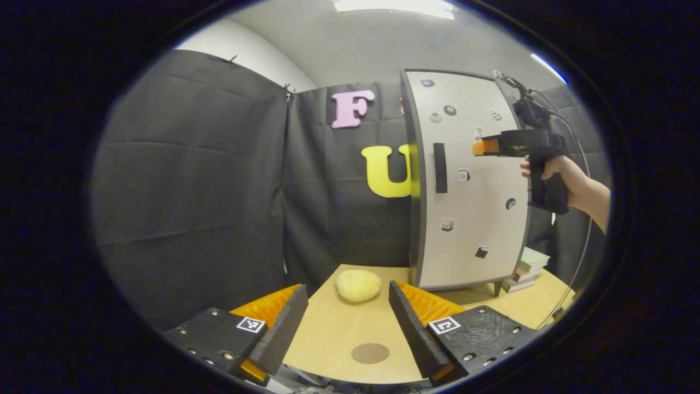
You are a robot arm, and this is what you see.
* **range to the dark upright handle at pixel (440, 167):** 49.1 centimeters.
* **camera-to-point at (308, 214) distance:** 113.4 centimeters.
* **the dark upright handle at pixel (440, 167) ↔ the cabinet at pixel (470, 186) distance:** 12.9 centimeters.
* **the cabinet at pixel (470, 186) distance to camera:** 47.0 centimeters.
* **closest between the point at (402, 277) and the point at (412, 261):** The point at (412, 261).
* **distance between the point at (404, 318) and the point at (328, 177):** 105.3 centimeters.
* **the point at (275, 249) / the point at (370, 142) distance:** 101.3 centimeters.
